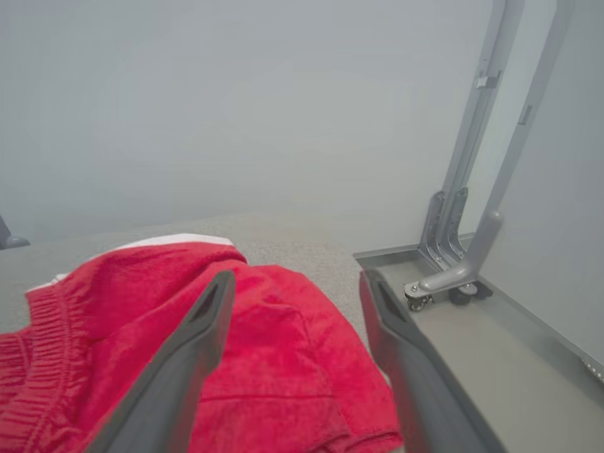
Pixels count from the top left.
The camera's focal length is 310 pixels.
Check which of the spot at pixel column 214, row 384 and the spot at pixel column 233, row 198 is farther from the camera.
spot at pixel column 233, row 198
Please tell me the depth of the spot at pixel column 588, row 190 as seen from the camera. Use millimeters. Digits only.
508
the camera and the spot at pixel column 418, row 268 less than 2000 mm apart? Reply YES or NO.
YES
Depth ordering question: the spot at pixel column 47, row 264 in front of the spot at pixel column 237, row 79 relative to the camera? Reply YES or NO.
YES
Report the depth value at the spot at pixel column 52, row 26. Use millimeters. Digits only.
450
